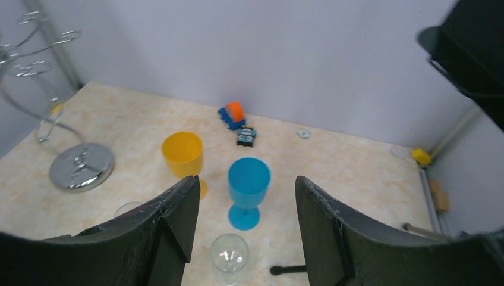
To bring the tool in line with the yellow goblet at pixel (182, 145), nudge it left.
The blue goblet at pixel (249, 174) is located 38.0 cm from the end effector's fingertips.
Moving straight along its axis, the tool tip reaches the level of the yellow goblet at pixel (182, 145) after 27.3 cm.
